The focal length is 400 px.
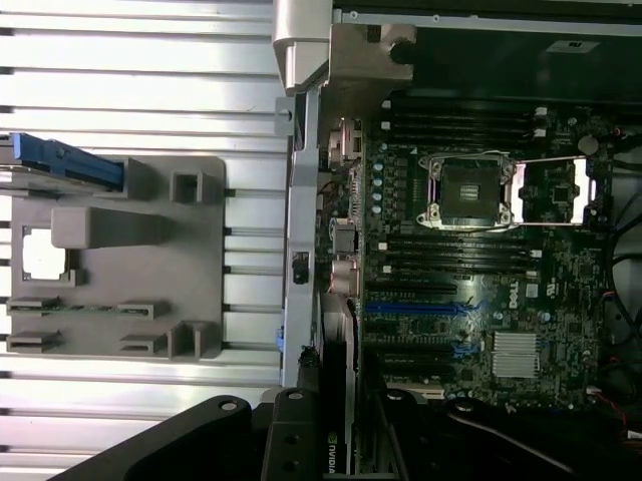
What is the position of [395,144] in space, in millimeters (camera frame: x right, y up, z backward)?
(74, 98, -385)

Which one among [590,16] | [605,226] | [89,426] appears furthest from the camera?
[89,426]

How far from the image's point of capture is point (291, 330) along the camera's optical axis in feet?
0.793

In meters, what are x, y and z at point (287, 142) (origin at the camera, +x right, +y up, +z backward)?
(-0.034, 0.105, -0.406)

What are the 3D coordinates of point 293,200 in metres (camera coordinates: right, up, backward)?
(-0.016, 0.027, -0.239)

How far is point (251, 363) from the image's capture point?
0.413 meters

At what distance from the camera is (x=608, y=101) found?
37.7cm

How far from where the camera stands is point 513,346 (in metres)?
0.386

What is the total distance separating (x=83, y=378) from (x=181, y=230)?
19.1 cm

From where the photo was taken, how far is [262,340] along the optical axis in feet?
1.352

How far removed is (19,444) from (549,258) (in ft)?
1.920

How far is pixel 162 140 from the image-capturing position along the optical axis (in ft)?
1.341

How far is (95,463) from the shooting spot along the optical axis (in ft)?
0.243

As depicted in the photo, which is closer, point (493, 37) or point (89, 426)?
point (493, 37)

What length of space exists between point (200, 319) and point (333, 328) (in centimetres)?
29.8

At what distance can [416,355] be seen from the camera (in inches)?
15.41

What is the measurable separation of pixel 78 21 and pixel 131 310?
0.305m

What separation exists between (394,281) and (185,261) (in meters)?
0.214

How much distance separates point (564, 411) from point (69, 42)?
0.632 meters

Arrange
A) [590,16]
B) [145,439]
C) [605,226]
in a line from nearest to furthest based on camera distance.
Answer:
[145,439]
[590,16]
[605,226]

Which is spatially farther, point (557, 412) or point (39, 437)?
point (39, 437)

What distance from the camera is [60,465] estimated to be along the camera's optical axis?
0.419m

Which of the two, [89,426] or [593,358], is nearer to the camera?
[593,358]
